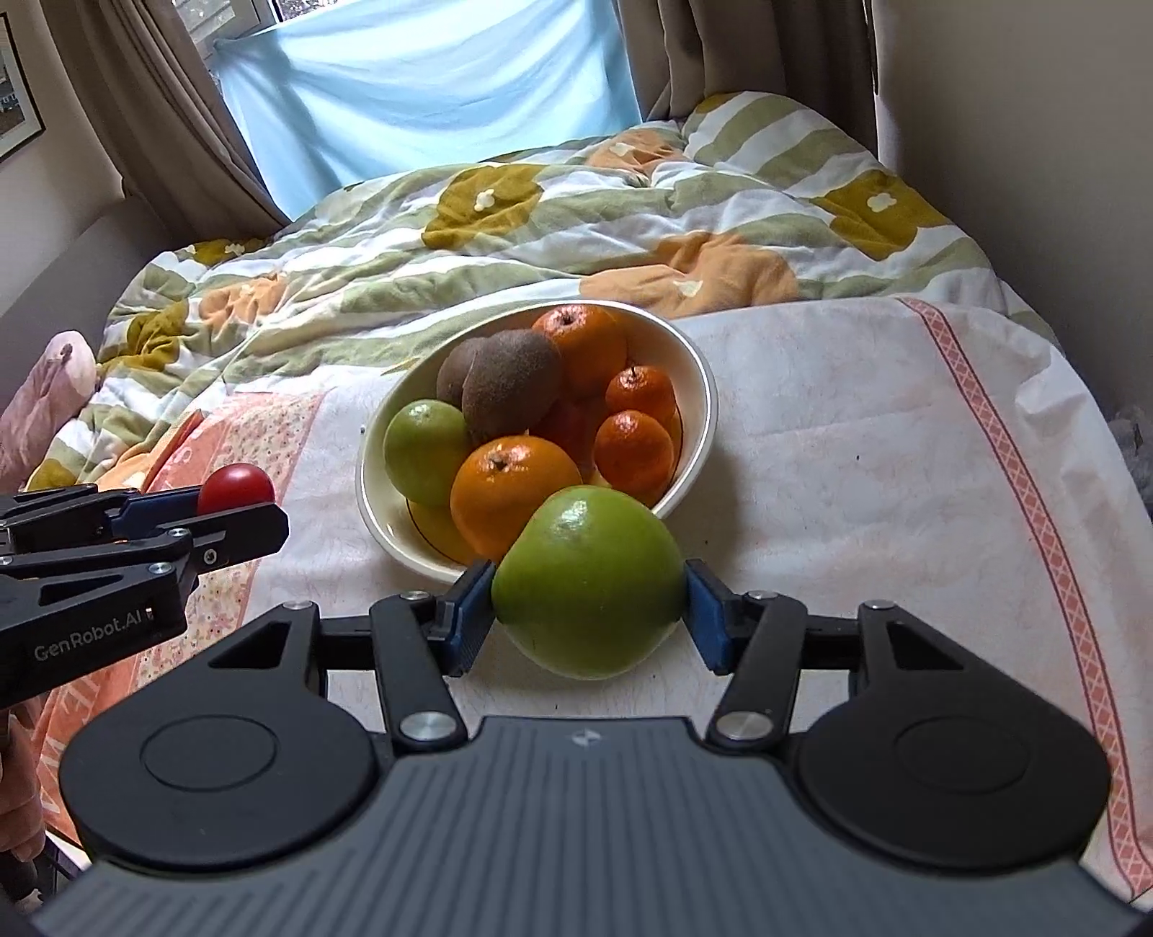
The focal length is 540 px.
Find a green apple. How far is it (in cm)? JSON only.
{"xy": [590, 587], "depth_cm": 11.4}
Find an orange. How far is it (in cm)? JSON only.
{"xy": [510, 476], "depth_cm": 22.9}
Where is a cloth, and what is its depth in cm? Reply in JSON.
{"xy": [210, 163], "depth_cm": 112.2}
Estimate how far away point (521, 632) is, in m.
0.12
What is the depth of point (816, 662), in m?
0.09
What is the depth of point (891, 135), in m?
1.01
